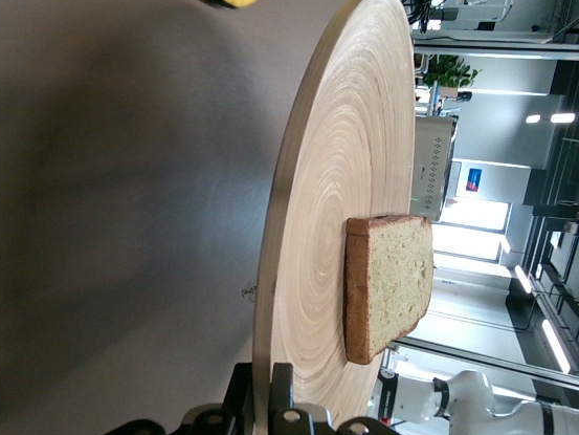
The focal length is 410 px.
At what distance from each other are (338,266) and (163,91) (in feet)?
0.478

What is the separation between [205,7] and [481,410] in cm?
112.0

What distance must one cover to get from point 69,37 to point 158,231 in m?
0.106

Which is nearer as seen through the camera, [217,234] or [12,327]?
[12,327]

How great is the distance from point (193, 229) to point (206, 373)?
124 mm

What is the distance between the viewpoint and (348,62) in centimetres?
21.0

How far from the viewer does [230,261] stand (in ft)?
1.065

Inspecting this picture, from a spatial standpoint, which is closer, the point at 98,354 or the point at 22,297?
the point at 22,297

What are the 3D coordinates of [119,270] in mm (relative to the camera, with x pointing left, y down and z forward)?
(86, 27, 203)

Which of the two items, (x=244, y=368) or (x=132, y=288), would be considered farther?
(x=132, y=288)

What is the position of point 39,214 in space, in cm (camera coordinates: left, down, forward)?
(9.7, -0.1, 15.6)

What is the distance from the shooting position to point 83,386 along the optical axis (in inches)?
7.44

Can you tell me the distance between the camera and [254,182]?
13.63 inches

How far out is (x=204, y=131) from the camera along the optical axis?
0.858 feet

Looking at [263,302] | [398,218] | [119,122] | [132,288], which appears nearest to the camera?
[263,302]

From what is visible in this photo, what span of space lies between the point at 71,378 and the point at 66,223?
73 millimetres

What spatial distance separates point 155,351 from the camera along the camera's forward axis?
242 mm

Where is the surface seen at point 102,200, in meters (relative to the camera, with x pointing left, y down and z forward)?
(0.086, -0.008, 0.186)

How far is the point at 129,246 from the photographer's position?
208 mm

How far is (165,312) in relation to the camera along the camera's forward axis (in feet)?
0.811

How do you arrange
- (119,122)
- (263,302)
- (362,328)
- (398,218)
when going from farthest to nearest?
(398,218)
(362,328)
(119,122)
(263,302)

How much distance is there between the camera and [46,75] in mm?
152

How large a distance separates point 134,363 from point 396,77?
0.238 m
